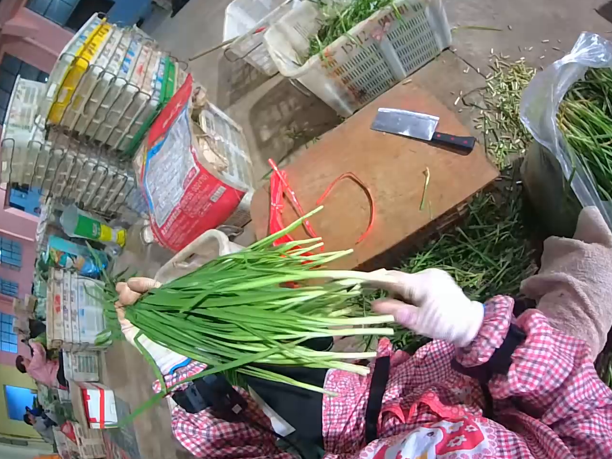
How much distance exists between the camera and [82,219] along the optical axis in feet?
6.260

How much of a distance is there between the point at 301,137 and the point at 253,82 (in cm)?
71.3

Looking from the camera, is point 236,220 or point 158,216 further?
point 236,220

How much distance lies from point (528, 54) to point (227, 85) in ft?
5.926

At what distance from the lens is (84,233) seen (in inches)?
78.21

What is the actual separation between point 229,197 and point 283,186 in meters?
0.290

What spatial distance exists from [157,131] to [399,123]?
1206 millimetres

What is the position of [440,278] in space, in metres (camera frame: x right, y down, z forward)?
(0.156, 0.058, 0.316)

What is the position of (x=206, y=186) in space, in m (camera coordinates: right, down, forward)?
(-0.339, -0.144, 0.957)

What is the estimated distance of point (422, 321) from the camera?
0.966 ft

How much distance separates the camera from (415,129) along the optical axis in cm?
62.5

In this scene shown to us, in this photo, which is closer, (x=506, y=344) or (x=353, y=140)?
(x=506, y=344)

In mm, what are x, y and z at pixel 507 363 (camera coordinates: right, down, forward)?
(228, 156, 254)

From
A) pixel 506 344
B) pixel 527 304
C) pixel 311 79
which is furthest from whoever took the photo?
pixel 311 79

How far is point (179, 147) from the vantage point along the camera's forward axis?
1071mm

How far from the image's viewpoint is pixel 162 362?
1.016 ft

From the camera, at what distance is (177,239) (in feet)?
3.600

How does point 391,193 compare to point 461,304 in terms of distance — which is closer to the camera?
point 461,304

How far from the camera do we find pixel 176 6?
4.130 m

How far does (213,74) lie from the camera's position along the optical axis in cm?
200.6

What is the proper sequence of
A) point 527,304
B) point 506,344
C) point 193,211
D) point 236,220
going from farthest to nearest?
point 236,220 > point 193,211 > point 527,304 > point 506,344

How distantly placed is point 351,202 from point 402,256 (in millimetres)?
281

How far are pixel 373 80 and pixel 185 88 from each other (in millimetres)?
886
